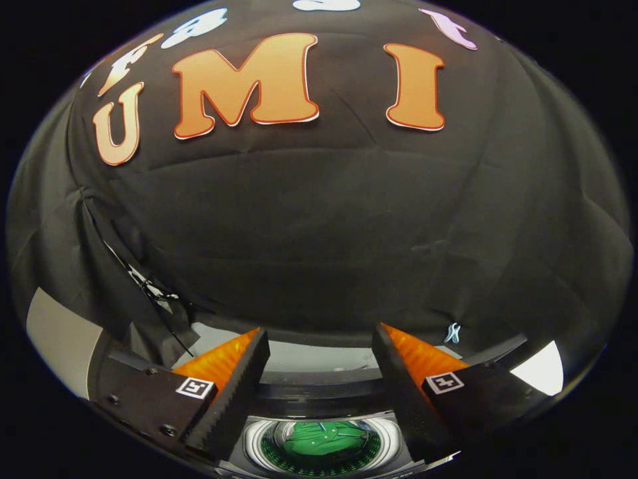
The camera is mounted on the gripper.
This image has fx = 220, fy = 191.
Operator: depth of the spot at 235,201
(A) 56.2 centimetres
(B) 110.2 centimetres
(C) 14.6 centimetres
(D) 28.7 centimetres
Robot: A
Operator: is the camera less than 75 centimetres away from the spot at 410,195
(A) No
(B) Yes
Robot: B
Operator: Are the camera and the spot at 416,237 less than 41 centimetres apart?
(A) No
(B) Yes
Robot: A
Operator: How much distance separates the camera from the spot at 407,192?
(A) 52.7 centimetres
(B) 26.2 centimetres
(C) 6.5 centimetres
(D) 13.0 centimetres
Robot: A
